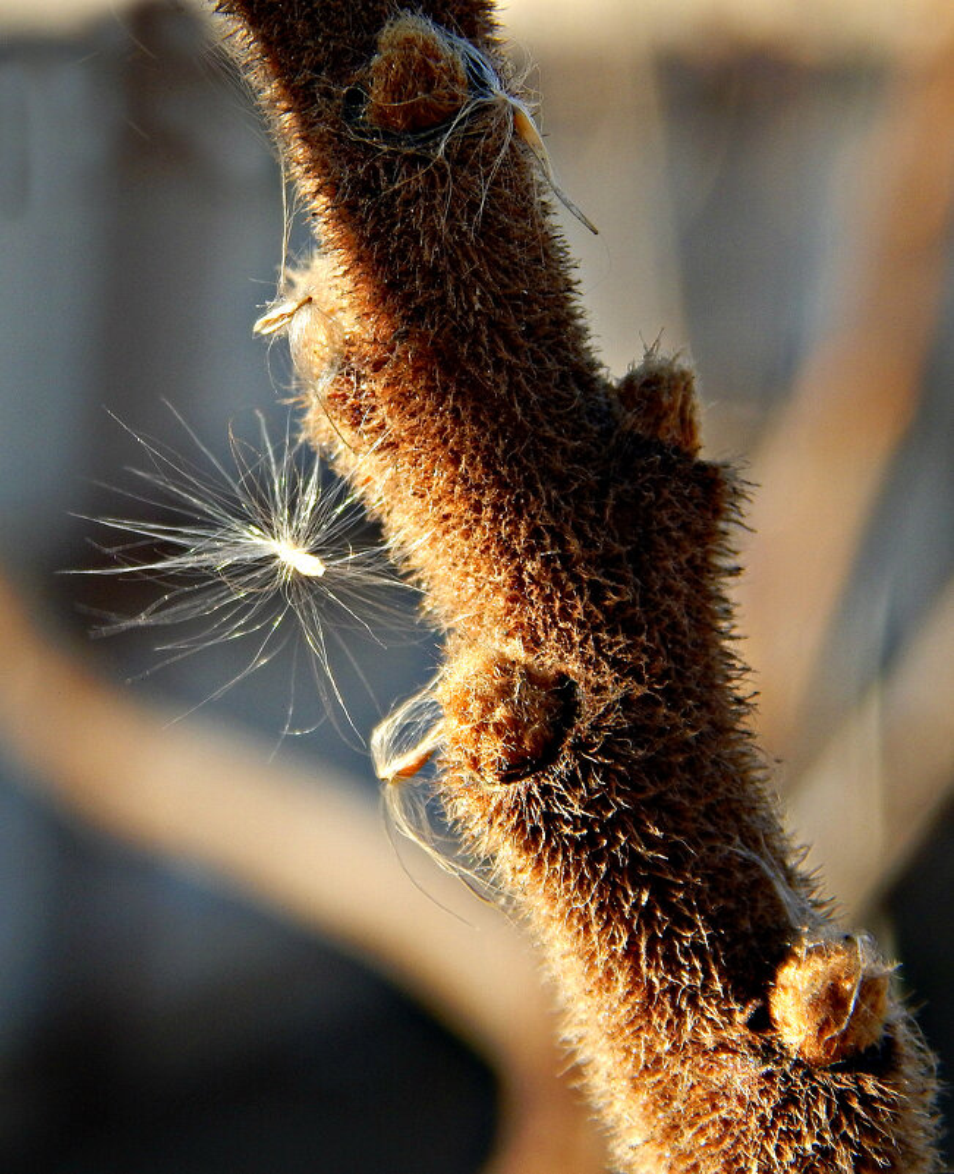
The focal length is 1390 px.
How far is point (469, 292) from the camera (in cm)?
4.0
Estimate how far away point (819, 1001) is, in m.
0.039
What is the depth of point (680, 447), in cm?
4.2
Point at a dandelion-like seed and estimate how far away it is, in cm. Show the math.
Position in the image: (255, 556)
Endpoints: (123, 491), (393, 626)
Size in pixels = √((393 - 123)² + (626 - 491)²) = 302 px
True size ≈ 1.3 cm
Depth = focal length · true size / size in pixels = 1390 · 1.3 / 302 = 6.0 cm
